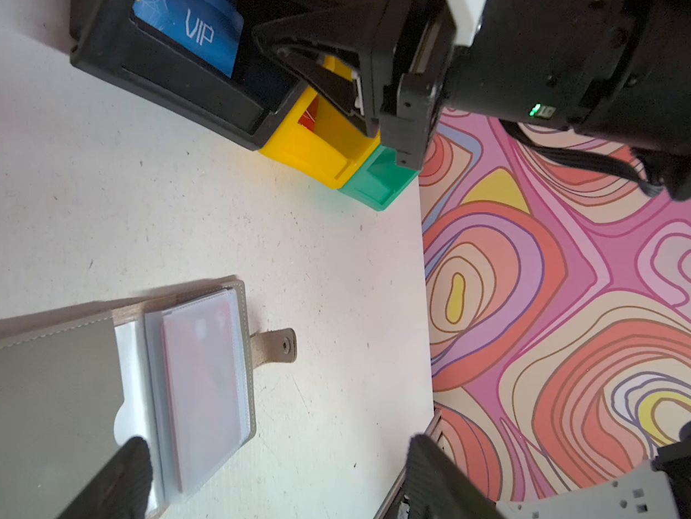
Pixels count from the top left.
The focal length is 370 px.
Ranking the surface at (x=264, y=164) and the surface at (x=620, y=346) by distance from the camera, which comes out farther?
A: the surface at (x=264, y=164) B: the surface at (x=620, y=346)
B
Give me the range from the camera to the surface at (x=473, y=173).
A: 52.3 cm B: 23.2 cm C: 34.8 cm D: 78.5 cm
D
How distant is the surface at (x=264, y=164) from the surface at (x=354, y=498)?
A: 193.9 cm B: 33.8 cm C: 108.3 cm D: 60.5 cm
B
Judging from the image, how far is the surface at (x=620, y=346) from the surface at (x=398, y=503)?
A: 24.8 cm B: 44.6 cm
B
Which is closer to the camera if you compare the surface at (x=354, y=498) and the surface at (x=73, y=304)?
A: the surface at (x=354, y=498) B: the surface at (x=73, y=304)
B
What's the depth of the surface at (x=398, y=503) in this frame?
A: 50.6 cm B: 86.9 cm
A
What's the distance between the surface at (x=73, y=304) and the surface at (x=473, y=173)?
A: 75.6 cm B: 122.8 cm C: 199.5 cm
A
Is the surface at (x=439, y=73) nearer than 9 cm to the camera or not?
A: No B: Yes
A
